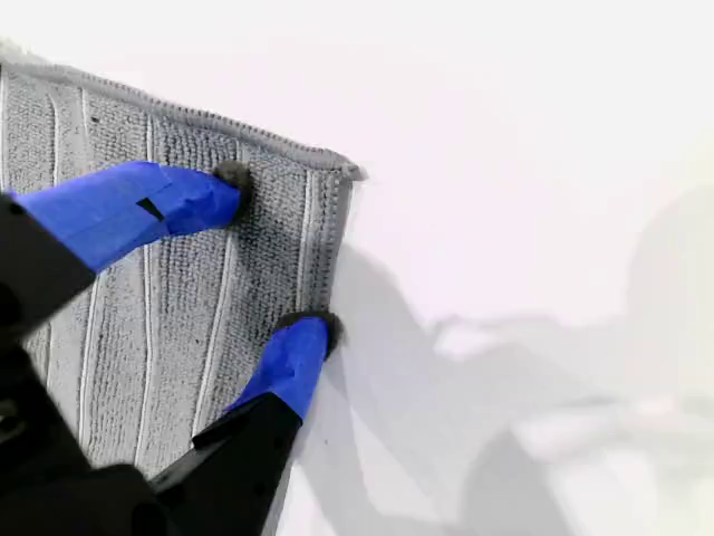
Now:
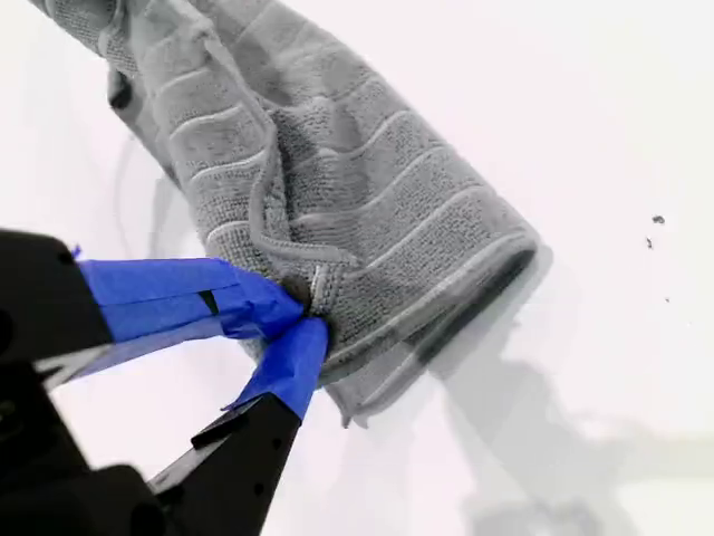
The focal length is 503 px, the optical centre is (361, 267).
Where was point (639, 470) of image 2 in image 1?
out of view
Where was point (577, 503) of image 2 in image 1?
out of view
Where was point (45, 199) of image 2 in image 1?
out of view
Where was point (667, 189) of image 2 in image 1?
out of view
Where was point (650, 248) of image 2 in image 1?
out of view
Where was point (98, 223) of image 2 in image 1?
out of view
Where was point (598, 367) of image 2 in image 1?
out of view
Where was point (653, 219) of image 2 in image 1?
out of view
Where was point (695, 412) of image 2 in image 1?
out of view
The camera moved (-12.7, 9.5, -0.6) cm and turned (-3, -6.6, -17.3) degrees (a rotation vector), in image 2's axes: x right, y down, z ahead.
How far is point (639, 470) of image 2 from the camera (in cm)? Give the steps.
Same point in image 1: out of view, so can't triangulate
Depth ~ 17.6 cm
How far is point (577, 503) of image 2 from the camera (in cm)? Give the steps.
Same point in image 1: out of view, so can't triangulate
Depth ~ 18.9 cm
